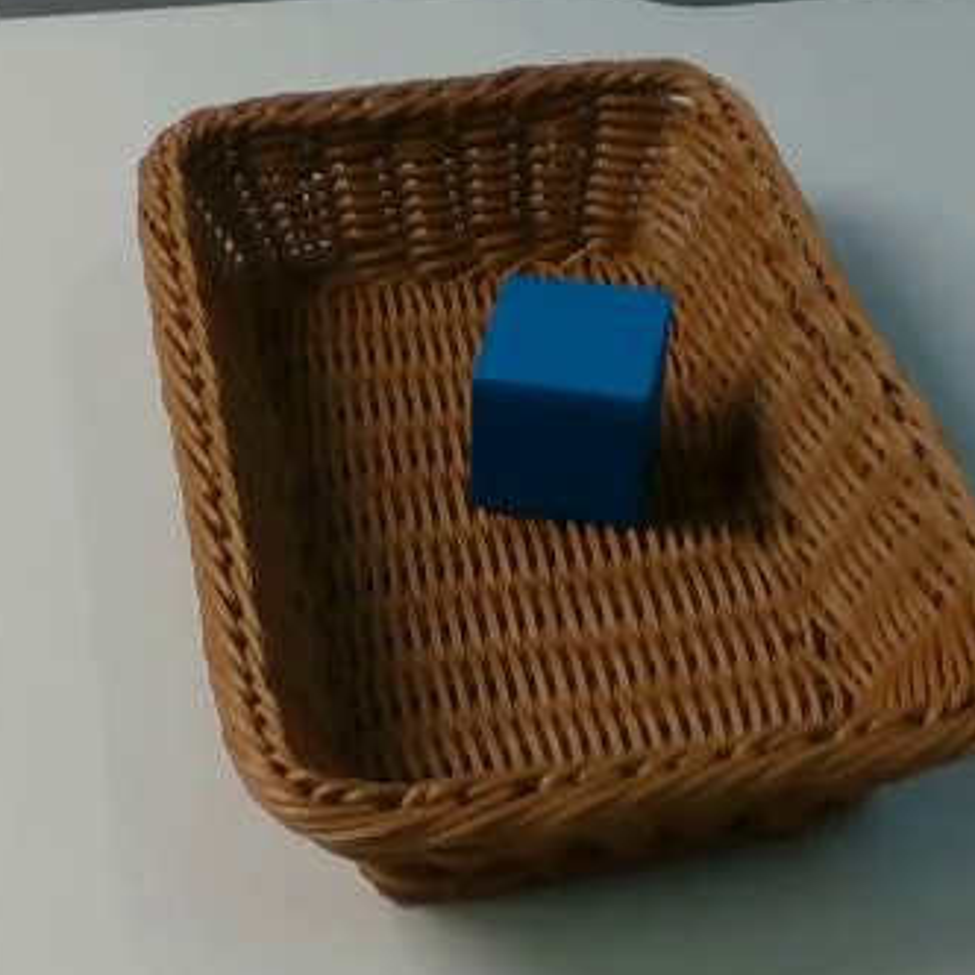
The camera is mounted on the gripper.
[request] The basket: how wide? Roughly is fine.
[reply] about 8 in
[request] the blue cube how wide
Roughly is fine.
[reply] about 2 in
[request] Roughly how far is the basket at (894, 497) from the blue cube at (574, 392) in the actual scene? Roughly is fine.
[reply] about 4 in
